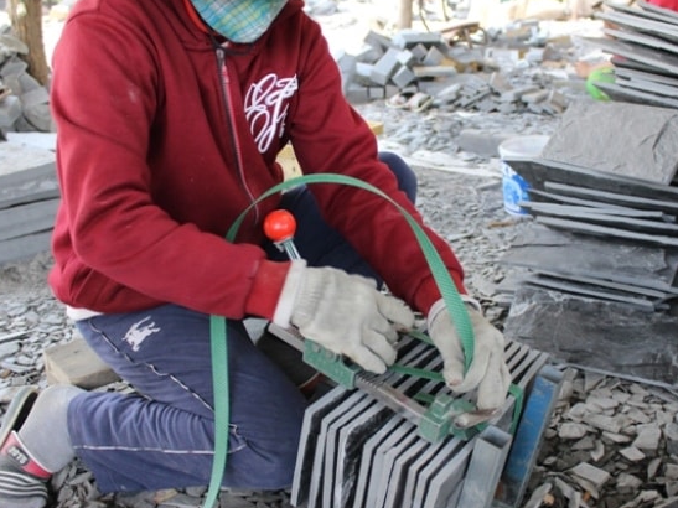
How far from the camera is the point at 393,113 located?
7.19 m

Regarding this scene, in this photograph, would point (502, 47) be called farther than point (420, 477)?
Yes

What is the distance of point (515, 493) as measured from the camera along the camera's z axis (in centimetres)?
184

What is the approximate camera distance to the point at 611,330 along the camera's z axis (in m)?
2.54

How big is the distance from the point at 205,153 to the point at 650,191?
166 centimetres

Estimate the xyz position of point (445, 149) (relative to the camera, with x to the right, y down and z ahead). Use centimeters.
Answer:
(86, -85, 590)

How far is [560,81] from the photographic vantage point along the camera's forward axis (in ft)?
27.5

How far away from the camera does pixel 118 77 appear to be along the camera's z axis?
159cm

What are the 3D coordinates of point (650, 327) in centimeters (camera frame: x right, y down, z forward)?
(108, 26, 251)

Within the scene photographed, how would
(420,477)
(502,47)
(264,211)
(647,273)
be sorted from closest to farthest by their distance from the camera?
(420,477) < (264,211) < (647,273) < (502,47)

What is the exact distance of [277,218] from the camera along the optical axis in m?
1.71

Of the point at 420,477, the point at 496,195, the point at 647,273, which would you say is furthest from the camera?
the point at 496,195

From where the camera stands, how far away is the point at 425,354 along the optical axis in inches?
71.6

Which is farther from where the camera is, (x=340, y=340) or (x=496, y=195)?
(x=496, y=195)

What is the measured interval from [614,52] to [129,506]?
264cm

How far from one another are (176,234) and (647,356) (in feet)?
5.61

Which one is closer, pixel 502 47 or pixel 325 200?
pixel 325 200

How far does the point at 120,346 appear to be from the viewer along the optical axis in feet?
6.14

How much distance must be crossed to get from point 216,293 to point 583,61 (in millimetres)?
8183

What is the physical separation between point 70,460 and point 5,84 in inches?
178

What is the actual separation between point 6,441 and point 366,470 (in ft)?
3.34

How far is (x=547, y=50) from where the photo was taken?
1052cm

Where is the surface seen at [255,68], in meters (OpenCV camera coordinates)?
(-0.21, -0.47, 1.87)
